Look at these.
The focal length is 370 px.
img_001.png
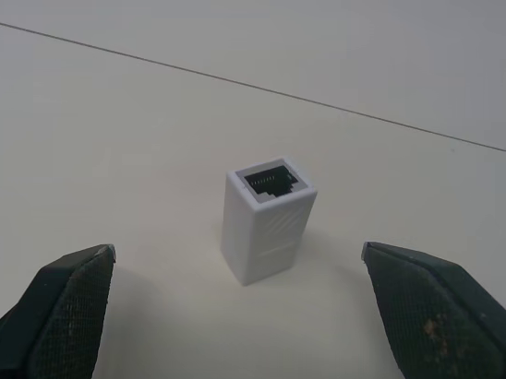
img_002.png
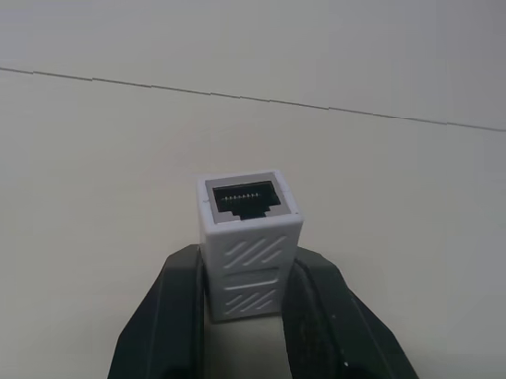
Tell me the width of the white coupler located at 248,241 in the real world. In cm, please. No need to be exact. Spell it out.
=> two centimetres
